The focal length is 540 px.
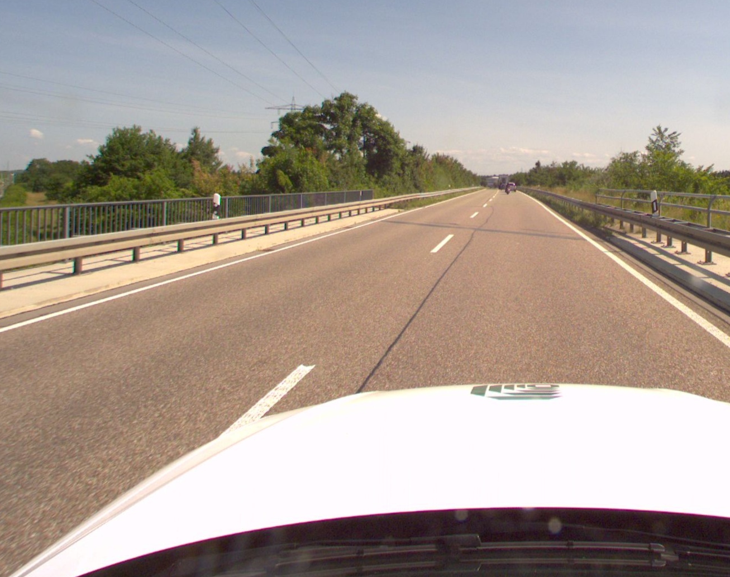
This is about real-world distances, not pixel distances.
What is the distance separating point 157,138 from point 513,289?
7402cm

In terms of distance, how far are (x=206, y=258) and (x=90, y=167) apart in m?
68.0

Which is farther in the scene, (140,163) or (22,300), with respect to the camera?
(140,163)

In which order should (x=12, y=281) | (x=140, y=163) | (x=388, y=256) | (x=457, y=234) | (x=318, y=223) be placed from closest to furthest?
(x=12, y=281), (x=388, y=256), (x=457, y=234), (x=318, y=223), (x=140, y=163)

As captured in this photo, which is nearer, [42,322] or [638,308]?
[638,308]

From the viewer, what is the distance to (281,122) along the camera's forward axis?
4419 centimetres

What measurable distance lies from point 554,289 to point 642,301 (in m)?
1.38

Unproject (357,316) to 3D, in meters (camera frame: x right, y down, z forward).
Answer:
(-0.03, 0.31, 6.63)

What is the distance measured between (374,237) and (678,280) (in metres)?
9.92

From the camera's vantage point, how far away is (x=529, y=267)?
9.41 meters

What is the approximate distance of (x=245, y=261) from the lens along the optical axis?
1222 centimetres

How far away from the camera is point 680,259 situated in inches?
352

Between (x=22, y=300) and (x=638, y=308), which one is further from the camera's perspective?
(x=22, y=300)

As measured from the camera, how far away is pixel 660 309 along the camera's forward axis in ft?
19.2

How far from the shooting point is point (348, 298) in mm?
7742

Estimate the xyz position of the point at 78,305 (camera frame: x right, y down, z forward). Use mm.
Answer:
(-3610, 114, 8569)

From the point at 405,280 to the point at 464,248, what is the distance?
4.14 meters

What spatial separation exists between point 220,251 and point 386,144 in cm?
3249

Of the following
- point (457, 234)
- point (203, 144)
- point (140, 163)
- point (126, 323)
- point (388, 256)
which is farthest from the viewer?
point (203, 144)

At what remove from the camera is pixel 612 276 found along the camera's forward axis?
8.10 m

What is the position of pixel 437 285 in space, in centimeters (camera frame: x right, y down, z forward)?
(110, -3, 826)

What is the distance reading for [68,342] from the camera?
252 inches

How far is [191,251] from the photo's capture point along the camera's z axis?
13.1m
